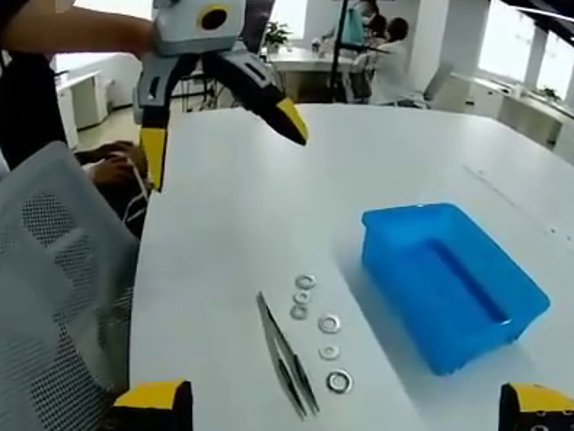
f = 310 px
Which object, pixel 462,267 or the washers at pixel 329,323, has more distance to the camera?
Pixel 462,267

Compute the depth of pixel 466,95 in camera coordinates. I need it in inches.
About 127.9 in

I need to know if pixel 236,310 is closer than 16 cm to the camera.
No

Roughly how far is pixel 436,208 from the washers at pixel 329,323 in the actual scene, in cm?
About 17.9 cm

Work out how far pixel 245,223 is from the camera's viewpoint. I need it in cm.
About 37.6 cm

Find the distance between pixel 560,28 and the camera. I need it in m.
About 3.114 m

